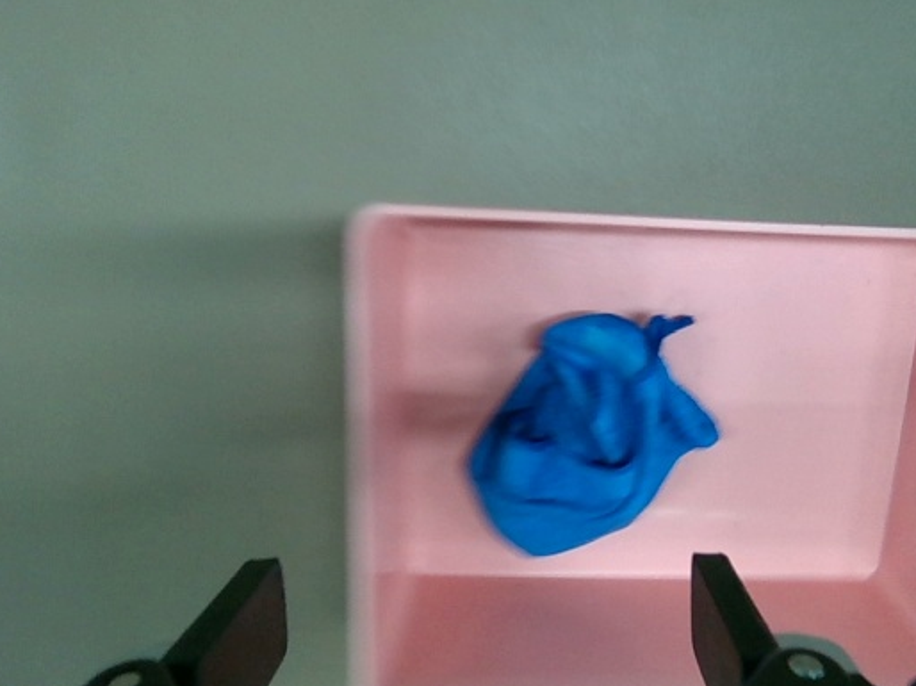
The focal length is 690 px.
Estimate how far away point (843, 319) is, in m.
0.396
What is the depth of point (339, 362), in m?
0.391
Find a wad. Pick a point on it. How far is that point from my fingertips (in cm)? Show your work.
Where the fingertips would meet: at (488, 567), depth: about 16.4 cm
Wad: at (587, 432), depth: about 36.9 cm
Forward = object depth - fingertip depth = 36.9 - 16.4 = 20.5 cm
Right of the fingertips: about 3.9 cm
Down from the fingertips: about 0.2 cm
Straight-line distance = sqrt(forward^2 + right^2 + down^2) = sqrt(20.5^2 + 3.9^2 + 0.2^2) = 20.9 cm
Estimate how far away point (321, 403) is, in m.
0.396
